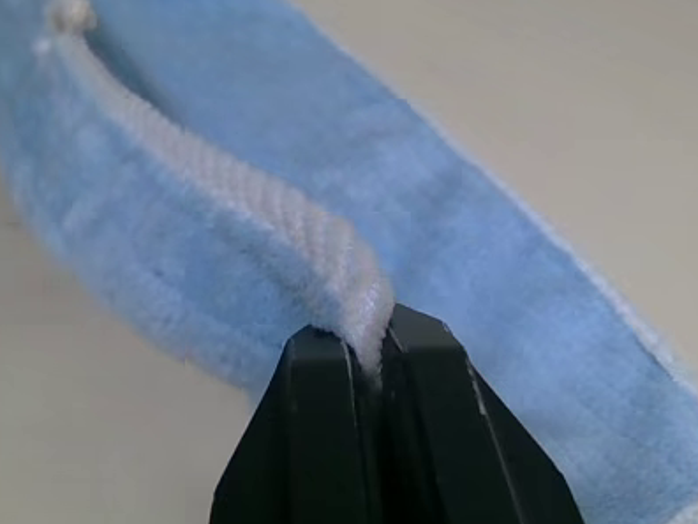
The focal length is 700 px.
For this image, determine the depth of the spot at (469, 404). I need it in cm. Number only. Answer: 6.8
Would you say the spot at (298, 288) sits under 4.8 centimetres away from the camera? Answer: Nope.
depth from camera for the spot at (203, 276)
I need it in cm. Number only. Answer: 11.3
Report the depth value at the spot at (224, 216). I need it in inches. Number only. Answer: 4.1
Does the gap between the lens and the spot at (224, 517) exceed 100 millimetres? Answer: Nope.
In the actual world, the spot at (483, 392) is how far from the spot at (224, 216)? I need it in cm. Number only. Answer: 4.9
